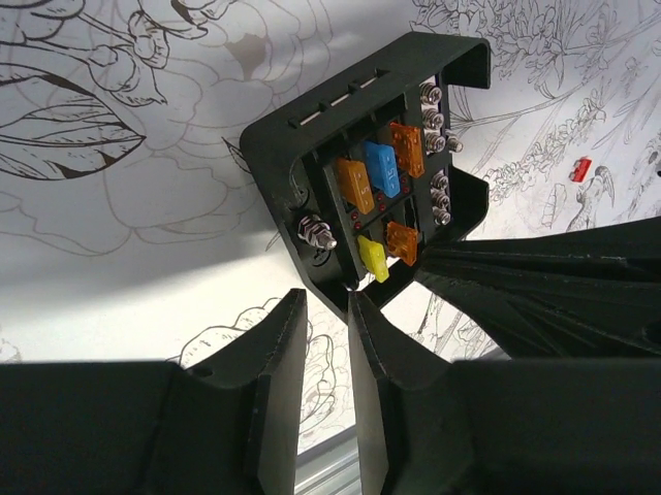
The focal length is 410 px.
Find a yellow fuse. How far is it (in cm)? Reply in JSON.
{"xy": [373, 255], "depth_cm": 15.2}
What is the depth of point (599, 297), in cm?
11.8
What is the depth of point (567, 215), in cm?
35.2
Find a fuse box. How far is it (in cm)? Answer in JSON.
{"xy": [358, 183], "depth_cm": 13.2}
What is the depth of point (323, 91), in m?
0.137
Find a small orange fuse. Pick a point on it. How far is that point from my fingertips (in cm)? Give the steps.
Where the fingertips would meet: at (314, 297), depth ≈ 15.0 cm
Small orange fuse: at (400, 237), depth ≈ 16.0 cm
Forward = object depth - fingertip depth = 16.0 - 15.0 = 1.0 cm
Right of the fingertips ≈ 3.4 cm
Down from the fingertips ≈ -2.2 cm
Straight-line distance = √(forward² + right² + down²) = √(1.0² + 3.4² + (-2.2)²) = 4.2 cm
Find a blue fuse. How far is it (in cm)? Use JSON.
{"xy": [379, 155], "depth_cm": 13.3}
